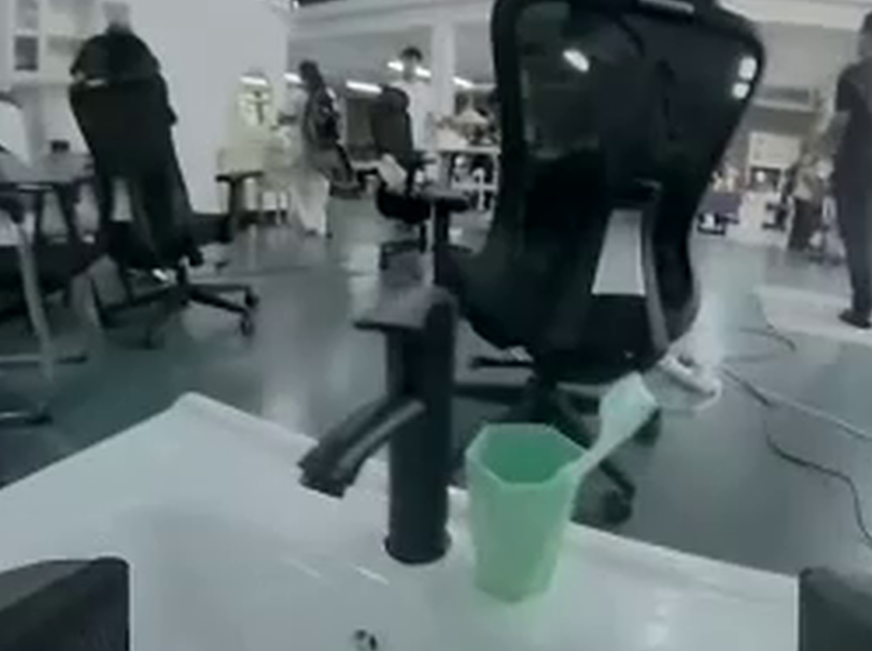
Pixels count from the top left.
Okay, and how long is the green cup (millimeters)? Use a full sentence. Measured along its longest side, the green cup is about 110 mm.
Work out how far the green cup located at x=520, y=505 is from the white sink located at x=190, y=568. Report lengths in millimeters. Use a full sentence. Taking depth into account, the green cup and the white sink are 229 mm apart.
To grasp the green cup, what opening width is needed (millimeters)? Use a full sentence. Measured across, the green cup comes to 57 mm.
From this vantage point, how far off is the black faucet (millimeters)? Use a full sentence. The black faucet has a depth from the camera of 304 mm.
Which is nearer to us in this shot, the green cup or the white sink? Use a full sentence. Looking at the green cup and the white sink, what sits nearer the lens is the green cup.
